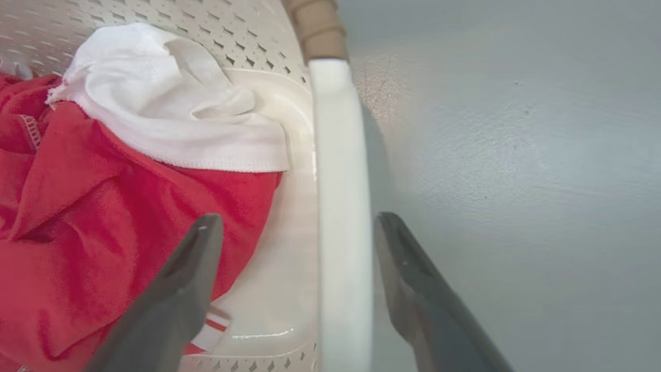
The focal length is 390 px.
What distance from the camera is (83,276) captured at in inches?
6.92

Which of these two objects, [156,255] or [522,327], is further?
[522,327]

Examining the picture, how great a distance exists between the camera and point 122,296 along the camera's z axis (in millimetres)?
176

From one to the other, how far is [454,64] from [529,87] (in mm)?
42

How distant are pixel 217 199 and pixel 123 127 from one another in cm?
5.6

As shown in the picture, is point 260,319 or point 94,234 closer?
point 94,234

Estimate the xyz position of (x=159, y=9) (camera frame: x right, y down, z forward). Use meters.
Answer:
(-0.077, -0.079, 0.175)

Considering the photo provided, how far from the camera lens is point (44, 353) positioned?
0.548ft

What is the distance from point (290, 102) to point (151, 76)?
6.7 cm

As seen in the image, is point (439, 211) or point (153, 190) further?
point (439, 211)

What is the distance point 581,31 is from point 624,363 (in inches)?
7.18

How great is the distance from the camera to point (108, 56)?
0.584 ft

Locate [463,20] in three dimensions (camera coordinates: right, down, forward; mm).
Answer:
(74, -92, 227)

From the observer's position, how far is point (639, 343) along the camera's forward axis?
0.209 metres

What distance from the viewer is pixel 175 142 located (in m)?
0.184

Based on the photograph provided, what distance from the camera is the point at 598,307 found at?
21.3cm

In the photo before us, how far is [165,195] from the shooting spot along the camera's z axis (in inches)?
7.50

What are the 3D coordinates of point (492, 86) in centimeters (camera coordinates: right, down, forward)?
(9.0, -5.5, 22.4)

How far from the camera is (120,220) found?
7.08 inches

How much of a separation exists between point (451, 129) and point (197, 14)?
0.146 metres

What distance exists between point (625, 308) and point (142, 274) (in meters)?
0.256
